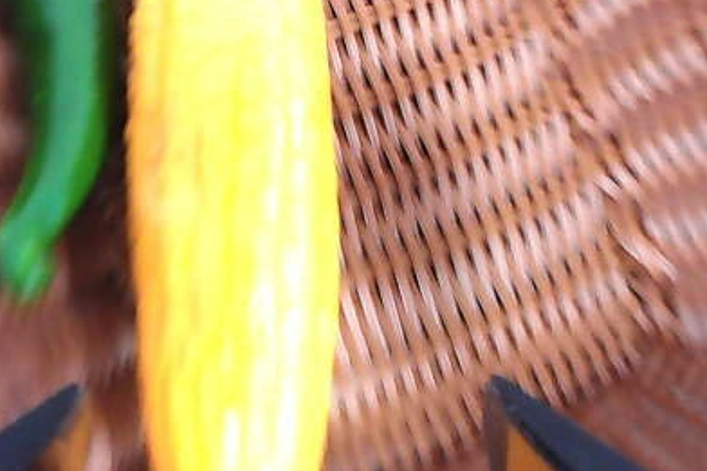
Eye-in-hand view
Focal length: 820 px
If pixels are streamed from the bottom row upward, does the green pepper @ (42, 9) arrive after the corn @ (233, 240)?
=> yes
To slide the corn @ (233, 240) to the horizontal centre of the photo, which way should it move, left or right?
=> right
Going by the picture, should the corn @ (233, 240) be shifted left or right to make it less off-centre?
=> right
